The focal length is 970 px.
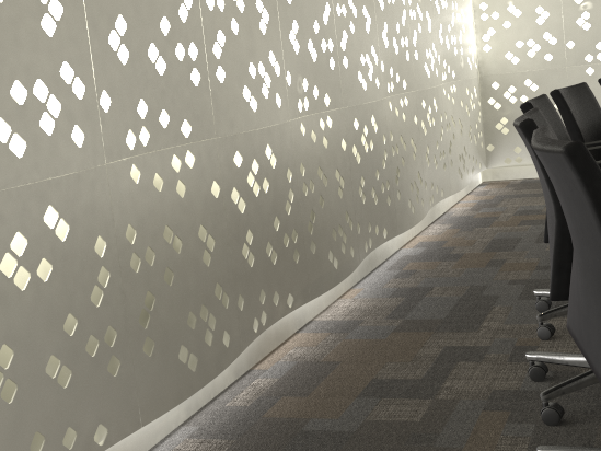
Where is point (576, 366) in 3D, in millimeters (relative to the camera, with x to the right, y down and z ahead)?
(744, 379, 2616)

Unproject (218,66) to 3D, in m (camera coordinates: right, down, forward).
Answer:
(-0.24, -0.47, 2.87)

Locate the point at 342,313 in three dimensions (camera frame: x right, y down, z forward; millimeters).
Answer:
(158, 333, 3693)

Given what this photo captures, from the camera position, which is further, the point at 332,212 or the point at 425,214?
the point at 425,214

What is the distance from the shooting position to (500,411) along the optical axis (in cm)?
253

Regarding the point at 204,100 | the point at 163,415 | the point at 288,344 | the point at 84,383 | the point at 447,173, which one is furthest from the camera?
the point at 447,173

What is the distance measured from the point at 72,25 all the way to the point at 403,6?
294 centimetres

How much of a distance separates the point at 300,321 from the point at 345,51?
3.81ft

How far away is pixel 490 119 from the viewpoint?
6.69m

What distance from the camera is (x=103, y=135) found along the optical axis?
2296mm

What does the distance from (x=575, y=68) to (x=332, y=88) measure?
315 cm

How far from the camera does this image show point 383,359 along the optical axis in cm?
307

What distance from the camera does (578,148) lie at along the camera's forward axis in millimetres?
1638

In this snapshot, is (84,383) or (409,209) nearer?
(84,383)

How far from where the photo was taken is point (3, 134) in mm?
2055

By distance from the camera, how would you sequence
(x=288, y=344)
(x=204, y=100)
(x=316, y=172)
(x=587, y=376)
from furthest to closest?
(x=316, y=172) > (x=288, y=344) > (x=204, y=100) > (x=587, y=376)

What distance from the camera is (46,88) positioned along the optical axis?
2088 millimetres

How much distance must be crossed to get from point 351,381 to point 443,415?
1.38ft

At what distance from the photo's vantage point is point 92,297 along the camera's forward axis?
234cm

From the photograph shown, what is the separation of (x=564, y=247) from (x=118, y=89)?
1145 millimetres

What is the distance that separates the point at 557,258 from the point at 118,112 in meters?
1.12

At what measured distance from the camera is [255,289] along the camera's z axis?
3.08 meters

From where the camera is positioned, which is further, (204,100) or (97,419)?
(204,100)
